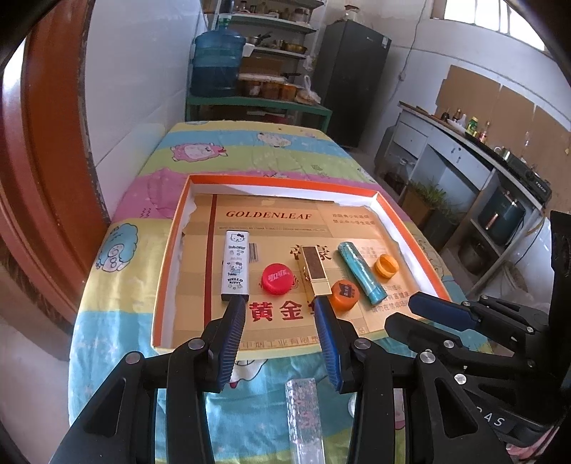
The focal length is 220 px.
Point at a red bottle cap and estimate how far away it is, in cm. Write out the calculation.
Position in the image: (277, 278)
Edge pixels: (261, 279), (294, 279)
Span in pixels = 294 - 261 = 33 px
Real span ≈ 3.2 cm
Distance = focal length × real span / span in pixels = 220 × 3.2 / 33 = 21.3 cm
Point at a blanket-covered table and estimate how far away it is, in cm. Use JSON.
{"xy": [118, 321], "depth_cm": 14.6}
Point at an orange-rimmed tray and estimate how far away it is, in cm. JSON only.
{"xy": [170, 250], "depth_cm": 18.5}
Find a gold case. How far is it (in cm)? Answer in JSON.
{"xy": [315, 271], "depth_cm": 20.8}
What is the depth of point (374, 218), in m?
0.328
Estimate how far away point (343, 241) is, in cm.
27.5
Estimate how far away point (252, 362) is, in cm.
15.6
